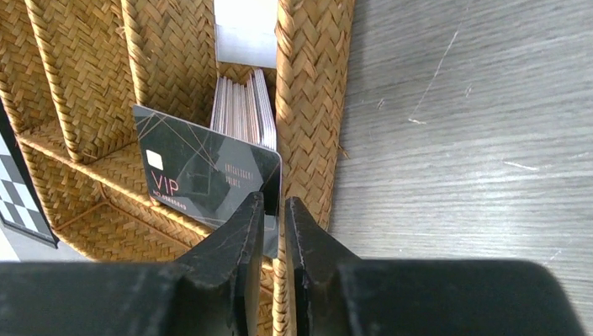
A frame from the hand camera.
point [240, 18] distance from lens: 0.19 metres
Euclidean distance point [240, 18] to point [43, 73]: 0.20 metres
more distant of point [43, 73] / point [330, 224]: Point [43, 73]
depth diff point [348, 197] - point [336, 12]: 0.07 metres
